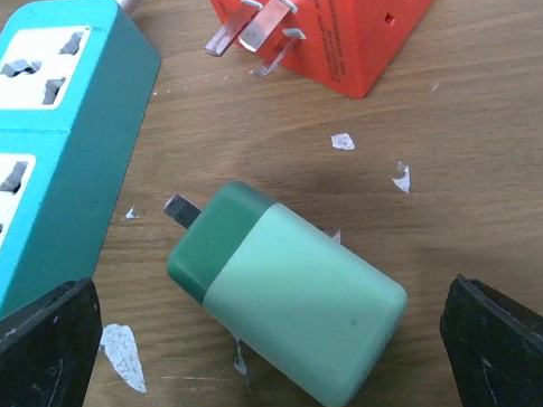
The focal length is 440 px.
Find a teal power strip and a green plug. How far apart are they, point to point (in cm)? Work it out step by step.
Teal power strip: at (16, 199), depth ≈ 12.3 cm
Green plug: at (309, 305), depth ≈ 8.1 cm
Gap across the image ≈ 8.1 cm
Depth gap = 12.3 - 8.1 = 4.2 cm
Distance = √(gap across the image² + depth gap²) = √(8.1² + 4.2²) = 9.1 cm
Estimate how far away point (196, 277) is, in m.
0.088
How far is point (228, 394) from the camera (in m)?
0.115
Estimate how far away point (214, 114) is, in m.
0.157
